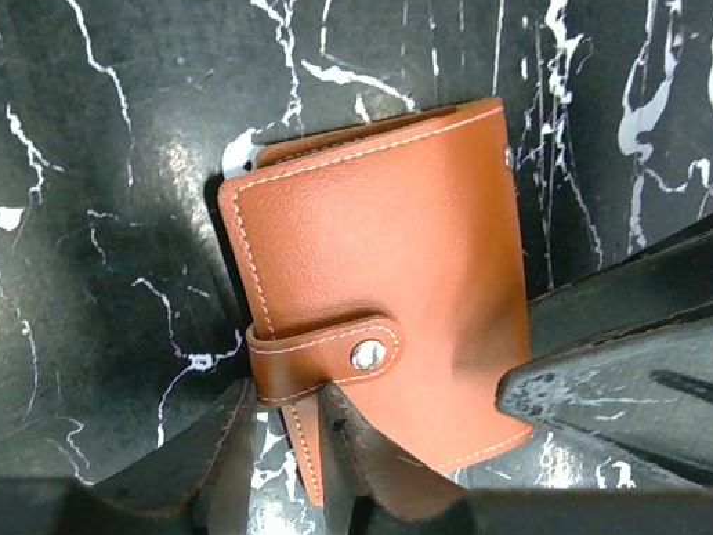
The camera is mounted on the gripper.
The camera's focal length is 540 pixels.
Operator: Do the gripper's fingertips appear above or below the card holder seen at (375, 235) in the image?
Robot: below
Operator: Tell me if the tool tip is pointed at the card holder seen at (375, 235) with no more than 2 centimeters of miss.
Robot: no
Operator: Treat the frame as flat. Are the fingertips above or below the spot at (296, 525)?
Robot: above
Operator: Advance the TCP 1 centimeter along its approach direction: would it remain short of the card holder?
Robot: yes
